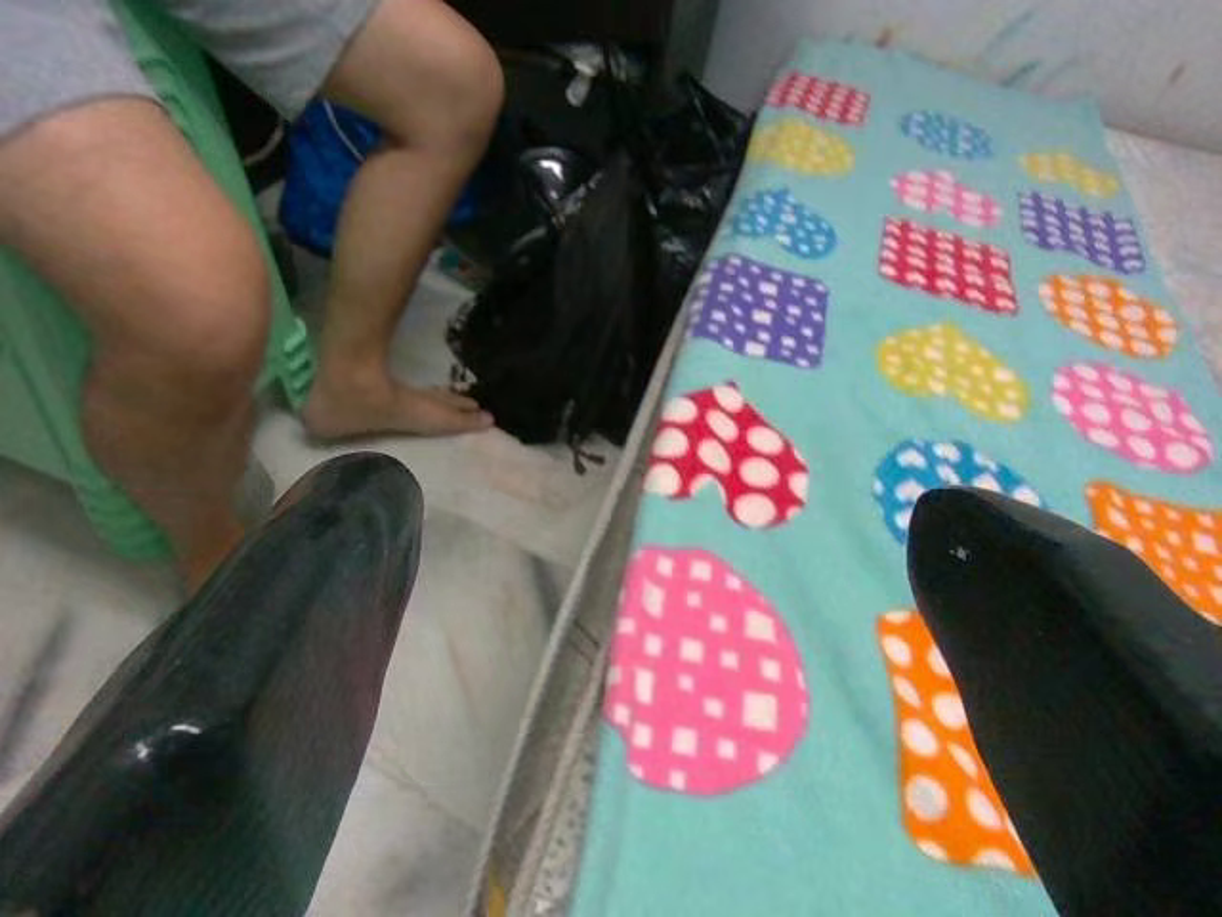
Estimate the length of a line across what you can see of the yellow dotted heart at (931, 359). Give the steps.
Real size ≈ 12.1 cm
Endpoints: (881, 344), (1026, 388)
Apparent size = √((1026 - 881)² + (388 - 344)²) = 152 px
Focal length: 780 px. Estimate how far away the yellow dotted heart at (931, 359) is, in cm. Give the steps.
Distance = focal length × real size / apparent size = 780 × 12.1 / 152 = 62.1 cm
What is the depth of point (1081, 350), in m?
0.693
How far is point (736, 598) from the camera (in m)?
0.441
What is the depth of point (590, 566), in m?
0.503
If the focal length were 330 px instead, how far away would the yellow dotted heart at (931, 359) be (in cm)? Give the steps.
Distance = focal length × real size / apparent size = 330 × 12.1 / 152 = 26.3 cm
